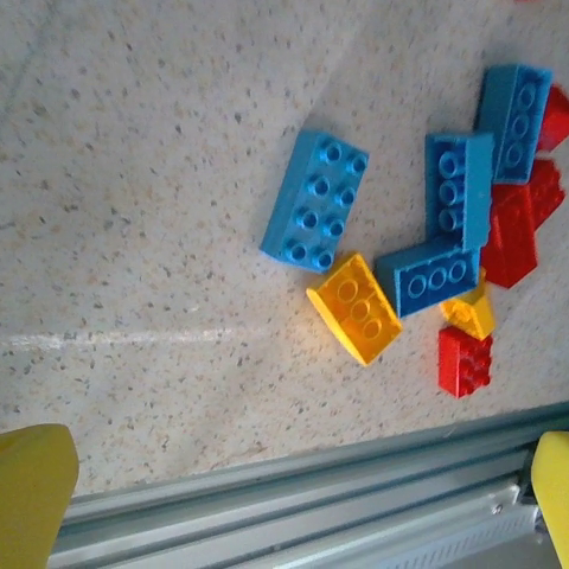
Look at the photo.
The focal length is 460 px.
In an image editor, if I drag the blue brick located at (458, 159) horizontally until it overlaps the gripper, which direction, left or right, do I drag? left
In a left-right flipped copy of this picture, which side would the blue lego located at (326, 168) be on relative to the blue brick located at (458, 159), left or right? right
